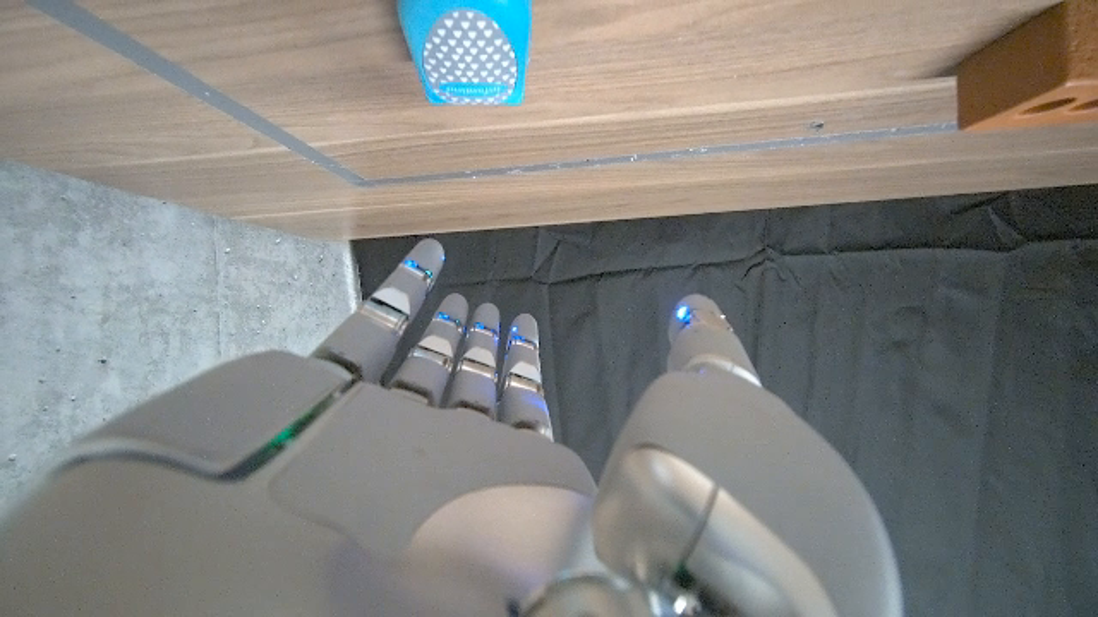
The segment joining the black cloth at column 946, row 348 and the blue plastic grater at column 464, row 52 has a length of 0.946 m.
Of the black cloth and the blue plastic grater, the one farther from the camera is the black cloth.
